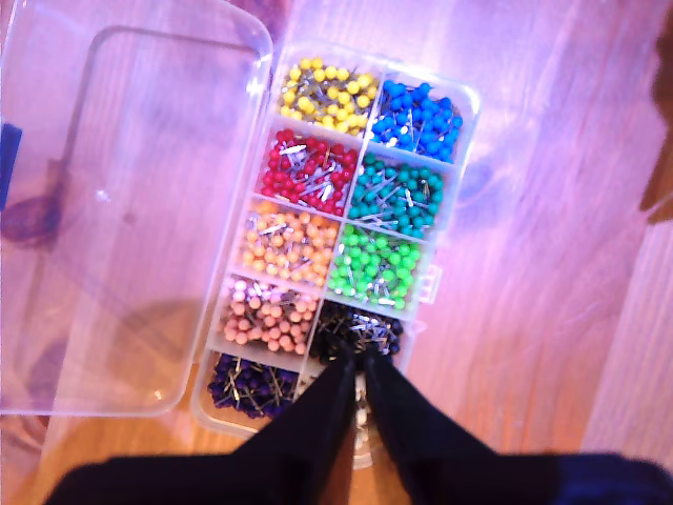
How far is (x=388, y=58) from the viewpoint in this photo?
0.161m

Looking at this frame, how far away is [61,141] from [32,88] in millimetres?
20

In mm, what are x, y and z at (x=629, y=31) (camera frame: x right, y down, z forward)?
(98, -78, 164)

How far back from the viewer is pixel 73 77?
0.161 m

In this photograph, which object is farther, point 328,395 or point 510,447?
point 510,447

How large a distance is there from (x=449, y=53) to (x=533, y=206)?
2.37 inches

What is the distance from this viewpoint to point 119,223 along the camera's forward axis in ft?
0.540

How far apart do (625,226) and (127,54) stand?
0.594ft

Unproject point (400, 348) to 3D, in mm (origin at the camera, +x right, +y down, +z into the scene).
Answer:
(20, 32, 167)

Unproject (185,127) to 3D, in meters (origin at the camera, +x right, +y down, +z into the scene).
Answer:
(-0.054, -0.044, 0.163)

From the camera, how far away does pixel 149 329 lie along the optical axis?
0.167m

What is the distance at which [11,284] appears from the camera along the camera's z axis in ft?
0.542

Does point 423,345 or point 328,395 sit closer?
point 328,395

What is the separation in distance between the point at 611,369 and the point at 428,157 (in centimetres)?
10.1

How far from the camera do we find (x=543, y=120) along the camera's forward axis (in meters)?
0.165

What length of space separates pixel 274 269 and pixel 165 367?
54 mm

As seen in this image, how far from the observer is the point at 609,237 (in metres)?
0.168

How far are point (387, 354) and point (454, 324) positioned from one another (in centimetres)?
2.7

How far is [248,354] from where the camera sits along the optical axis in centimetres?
15.8

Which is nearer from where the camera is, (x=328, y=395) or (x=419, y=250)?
(x=328, y=395)

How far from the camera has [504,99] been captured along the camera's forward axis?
0.539 ft
